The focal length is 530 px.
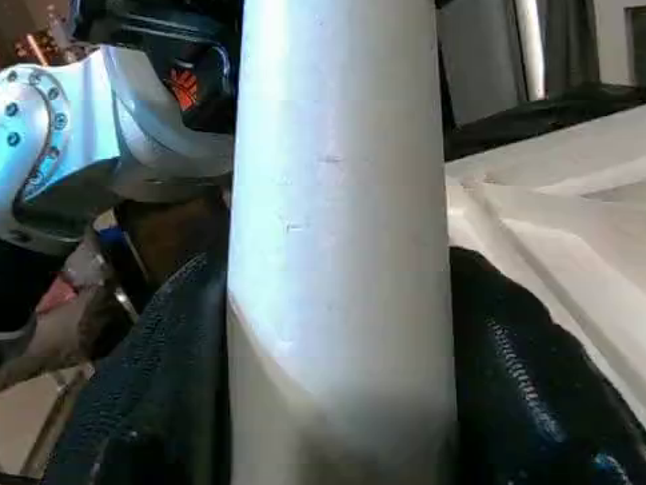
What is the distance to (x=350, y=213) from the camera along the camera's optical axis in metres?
0.08

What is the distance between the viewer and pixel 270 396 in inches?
3.05

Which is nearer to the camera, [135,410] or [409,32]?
[135,410]

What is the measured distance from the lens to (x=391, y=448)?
0.246 ft

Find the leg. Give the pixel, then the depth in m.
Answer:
(339, 243), 0.079 m

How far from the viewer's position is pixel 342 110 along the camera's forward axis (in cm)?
8.4

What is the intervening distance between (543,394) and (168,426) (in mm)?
48

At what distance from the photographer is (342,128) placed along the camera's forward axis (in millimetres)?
84

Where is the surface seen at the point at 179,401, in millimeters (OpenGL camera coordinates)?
(-19, -21, -69)

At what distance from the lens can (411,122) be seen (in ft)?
0.28

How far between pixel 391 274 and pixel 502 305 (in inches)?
0.78

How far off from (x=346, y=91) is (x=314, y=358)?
4.3 centimetres

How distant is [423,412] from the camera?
7.8 cm

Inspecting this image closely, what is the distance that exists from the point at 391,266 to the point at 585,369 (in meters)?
0.03

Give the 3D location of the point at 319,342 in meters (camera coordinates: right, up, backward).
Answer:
(-0.001, -0.015, -0.077)

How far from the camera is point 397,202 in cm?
8.2
